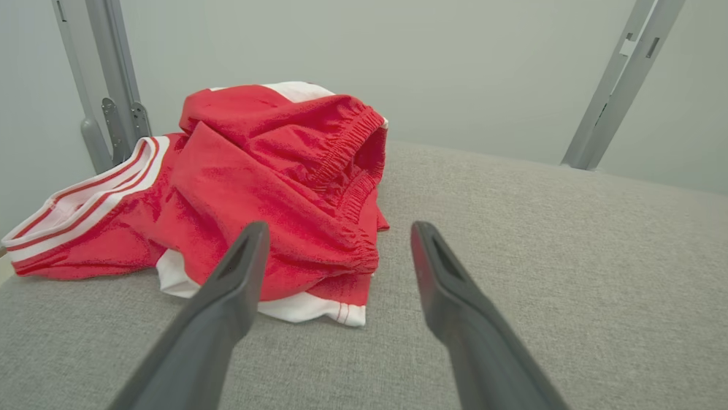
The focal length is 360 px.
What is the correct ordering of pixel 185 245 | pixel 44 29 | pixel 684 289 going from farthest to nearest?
pixel 44 29, pixel 684 289, pixel 185 245

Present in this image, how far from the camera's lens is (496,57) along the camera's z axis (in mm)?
700

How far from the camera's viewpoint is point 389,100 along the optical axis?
75.8 centimetres

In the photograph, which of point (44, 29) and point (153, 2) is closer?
point (44, 29)

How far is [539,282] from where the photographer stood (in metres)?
0.273

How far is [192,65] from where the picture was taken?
0.752 metres

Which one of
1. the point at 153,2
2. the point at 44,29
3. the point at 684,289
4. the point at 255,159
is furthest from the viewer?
the point at 153,2

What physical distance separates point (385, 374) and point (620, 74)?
0.759 m

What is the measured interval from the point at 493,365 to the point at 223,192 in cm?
18.4

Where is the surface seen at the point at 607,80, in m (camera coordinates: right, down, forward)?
(0.456, -0.233, 0.707)

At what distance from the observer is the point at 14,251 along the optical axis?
22.3 centimetres

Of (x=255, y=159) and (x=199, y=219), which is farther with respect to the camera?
(x=255, y=159)

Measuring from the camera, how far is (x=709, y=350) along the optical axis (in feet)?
0.793

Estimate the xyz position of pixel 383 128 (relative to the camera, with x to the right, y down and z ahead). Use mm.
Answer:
(17, -66, 315)

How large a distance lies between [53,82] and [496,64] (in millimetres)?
826

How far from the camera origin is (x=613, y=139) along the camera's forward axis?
0.766 m

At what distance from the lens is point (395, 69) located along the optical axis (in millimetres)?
726

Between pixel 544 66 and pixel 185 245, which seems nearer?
pixel 185 245

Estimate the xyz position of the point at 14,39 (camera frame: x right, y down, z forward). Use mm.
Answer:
(-555, -266, 499)

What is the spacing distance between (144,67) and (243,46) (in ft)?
0.830

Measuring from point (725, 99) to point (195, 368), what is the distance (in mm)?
971

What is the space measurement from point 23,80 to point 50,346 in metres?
0.582

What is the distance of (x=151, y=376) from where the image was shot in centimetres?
5.7
